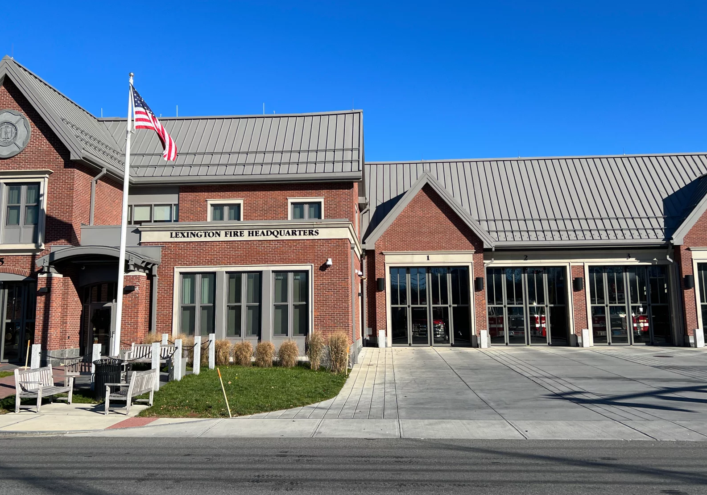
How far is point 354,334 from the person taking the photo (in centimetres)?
2337

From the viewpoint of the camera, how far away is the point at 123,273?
17887 millimetres

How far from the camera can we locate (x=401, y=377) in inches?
716

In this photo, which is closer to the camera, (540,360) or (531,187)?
(540,360)

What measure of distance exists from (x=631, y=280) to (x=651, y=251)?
174 centimetres

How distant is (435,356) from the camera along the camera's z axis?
82.7 feet

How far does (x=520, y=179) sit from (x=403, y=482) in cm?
2935

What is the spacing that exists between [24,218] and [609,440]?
20891mm

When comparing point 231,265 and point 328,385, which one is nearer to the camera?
point 328,385

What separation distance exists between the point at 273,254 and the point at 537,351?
43.6 feet

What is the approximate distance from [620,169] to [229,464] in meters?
32.3

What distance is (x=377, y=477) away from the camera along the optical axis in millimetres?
7699

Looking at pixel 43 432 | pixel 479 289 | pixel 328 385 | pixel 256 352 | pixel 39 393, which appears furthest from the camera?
pixel 479 289

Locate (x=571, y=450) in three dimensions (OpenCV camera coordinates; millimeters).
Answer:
(3371, 3145, 9348)

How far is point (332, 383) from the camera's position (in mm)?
16385

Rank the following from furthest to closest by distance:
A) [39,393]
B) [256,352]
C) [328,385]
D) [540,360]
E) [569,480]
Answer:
[540,360] > [256,352] > [328,385] > [39,393] > [569,480]

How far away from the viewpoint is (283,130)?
29.3 meters

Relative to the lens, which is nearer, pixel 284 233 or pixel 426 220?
pixel 284 233

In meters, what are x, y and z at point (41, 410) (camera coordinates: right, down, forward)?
(-6.78, 3.53, 12.71)

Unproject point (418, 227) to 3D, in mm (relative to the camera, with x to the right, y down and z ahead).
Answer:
(3293, -1047, 30117)

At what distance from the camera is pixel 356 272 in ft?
84.9

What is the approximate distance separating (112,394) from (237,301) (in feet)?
30.2

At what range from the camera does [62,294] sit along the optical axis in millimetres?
20831
